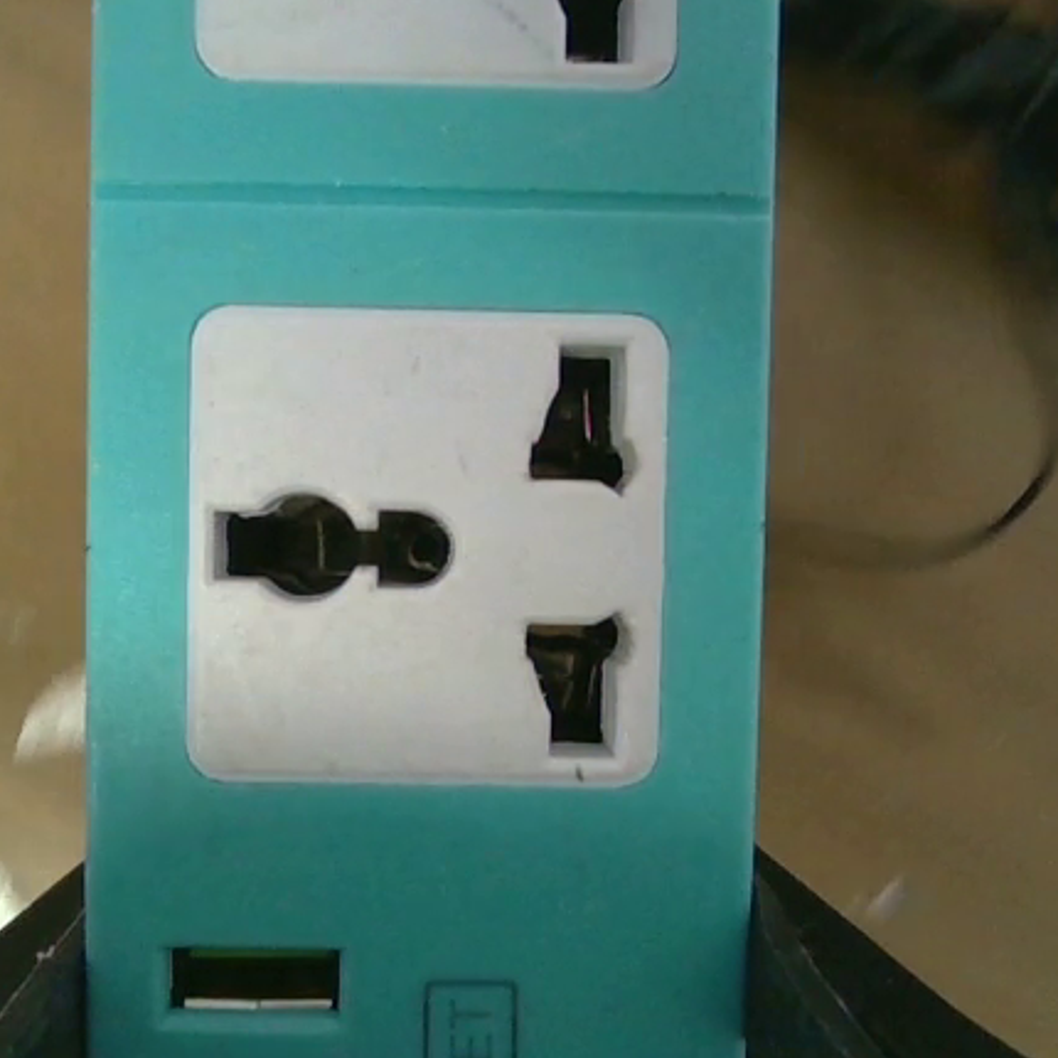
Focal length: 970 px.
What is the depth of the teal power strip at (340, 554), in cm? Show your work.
True size ≈ 5.0 cm
Edge pixels: (91, 552), (758, 559)
Apparent size = √((758 − 91)² + (559 − 552)²) = 667 px
Distance = focal length × true size / apparent size = 970 × 5.0 / 667 = 7.3 cm
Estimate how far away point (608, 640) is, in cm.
7.4
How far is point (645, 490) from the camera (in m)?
0.07
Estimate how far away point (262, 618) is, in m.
0.07
